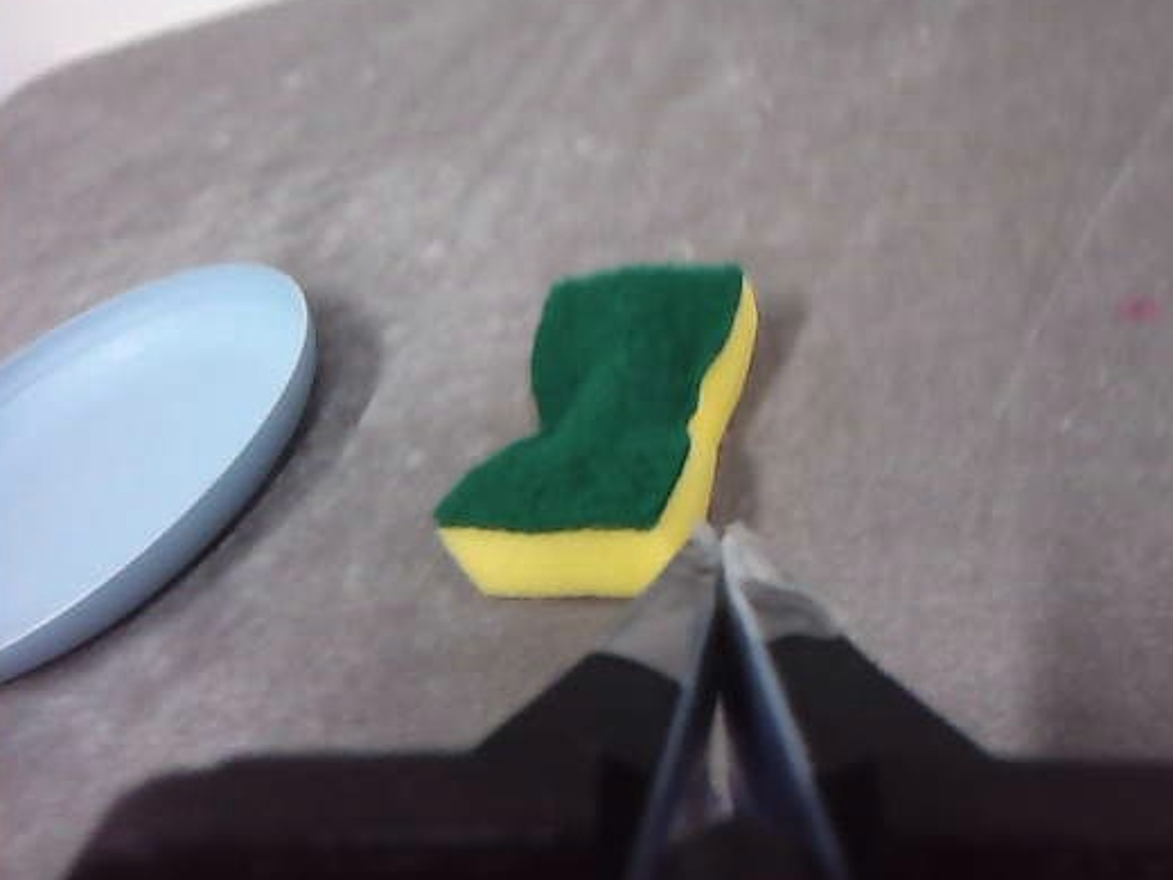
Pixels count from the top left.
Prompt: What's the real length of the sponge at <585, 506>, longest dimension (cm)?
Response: 10.7 centimeters

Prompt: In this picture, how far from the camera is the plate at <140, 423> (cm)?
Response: 40.1 centimeters

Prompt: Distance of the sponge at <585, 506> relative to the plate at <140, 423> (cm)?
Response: 24.9 centimeters

